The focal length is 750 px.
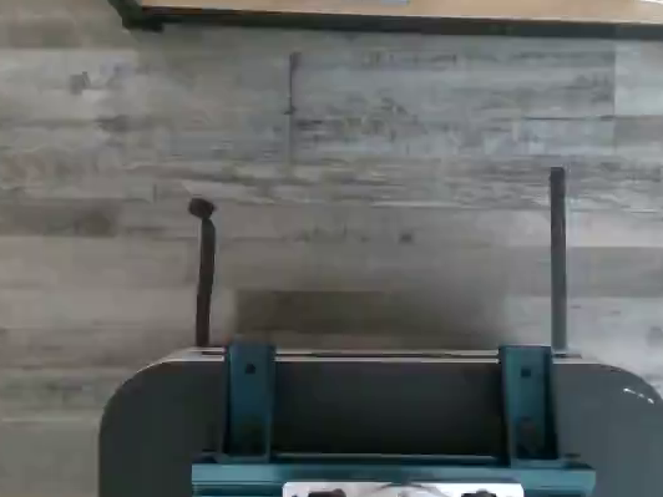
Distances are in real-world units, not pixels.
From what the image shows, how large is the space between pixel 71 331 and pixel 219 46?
0.423 metres

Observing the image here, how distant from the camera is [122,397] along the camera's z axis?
0.658m

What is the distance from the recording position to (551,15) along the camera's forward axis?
2.995 feet

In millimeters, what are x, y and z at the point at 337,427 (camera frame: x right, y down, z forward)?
(5, 158, 660)

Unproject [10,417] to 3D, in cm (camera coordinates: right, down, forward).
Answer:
(-42.0, 22.2, 99.1)

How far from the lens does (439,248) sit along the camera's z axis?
38.63 inches

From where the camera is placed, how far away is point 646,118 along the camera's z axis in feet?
3.219

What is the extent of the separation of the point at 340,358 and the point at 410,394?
6.9 centimetres

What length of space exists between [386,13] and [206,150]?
0.290m

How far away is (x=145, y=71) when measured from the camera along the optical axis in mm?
995

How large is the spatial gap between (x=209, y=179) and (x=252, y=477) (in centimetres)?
52.4

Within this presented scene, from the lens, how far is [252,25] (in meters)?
0.984

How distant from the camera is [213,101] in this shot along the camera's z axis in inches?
39.04

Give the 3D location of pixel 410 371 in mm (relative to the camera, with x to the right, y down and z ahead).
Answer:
(70, 108, 659)

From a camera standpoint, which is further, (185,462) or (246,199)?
(246,199)

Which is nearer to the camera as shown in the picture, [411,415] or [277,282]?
[411,415]

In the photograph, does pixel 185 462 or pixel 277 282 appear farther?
pixel 277 282

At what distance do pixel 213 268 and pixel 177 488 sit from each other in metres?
0.383

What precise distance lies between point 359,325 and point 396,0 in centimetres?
40.9

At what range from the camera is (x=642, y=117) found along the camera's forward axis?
0.981 metres

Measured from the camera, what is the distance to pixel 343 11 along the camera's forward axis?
3.006 ft
